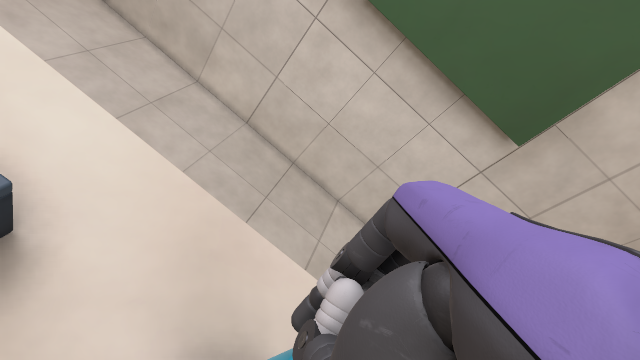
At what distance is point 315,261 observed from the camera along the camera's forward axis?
4.328 feet

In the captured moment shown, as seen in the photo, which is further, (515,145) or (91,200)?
(515,145)

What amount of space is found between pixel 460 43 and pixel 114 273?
112.0 centimetres

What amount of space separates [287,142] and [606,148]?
1240mm

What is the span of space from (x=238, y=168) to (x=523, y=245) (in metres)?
1.355

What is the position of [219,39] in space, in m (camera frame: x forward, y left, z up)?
(1.369, 0.433, 0.605)

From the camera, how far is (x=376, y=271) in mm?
156

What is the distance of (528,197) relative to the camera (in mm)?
1300

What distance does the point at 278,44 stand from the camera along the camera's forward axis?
1.297m

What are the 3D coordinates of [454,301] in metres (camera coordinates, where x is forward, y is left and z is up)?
(0.068, -0.029, -0.026)

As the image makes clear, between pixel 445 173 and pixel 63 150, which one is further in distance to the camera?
pixel 445 173

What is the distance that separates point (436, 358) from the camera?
7.2 centimetres

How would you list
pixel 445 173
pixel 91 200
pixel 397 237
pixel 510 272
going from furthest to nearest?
pixel 445 173, pixel 91 200, pixel 397 237, pixel 510 272

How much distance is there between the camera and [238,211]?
1234mm

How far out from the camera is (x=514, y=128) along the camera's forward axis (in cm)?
111.2

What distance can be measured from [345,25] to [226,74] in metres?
0.594

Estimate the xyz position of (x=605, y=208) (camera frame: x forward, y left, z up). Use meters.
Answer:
(1.225, -1.100, -0.110)

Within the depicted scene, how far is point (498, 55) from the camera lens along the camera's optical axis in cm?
101.3

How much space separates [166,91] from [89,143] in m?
1.222

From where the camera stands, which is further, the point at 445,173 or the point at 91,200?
the point at 445,173

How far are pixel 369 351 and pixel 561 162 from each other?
142.6cm

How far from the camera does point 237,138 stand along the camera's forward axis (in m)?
1.461

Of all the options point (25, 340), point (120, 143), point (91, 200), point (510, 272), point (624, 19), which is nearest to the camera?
point (510, 272)
